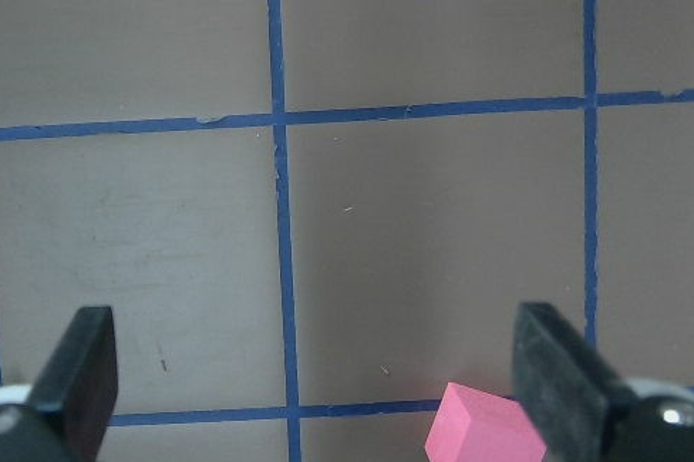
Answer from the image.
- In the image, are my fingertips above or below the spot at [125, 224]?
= below
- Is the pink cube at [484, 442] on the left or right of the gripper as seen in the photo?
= right
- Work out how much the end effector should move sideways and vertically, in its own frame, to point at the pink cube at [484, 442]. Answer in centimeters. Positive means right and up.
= 13.4, -21.8
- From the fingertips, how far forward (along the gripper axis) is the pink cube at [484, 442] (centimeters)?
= 26.5
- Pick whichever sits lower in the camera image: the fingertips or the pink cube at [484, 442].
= the pink cube at [484, 442]
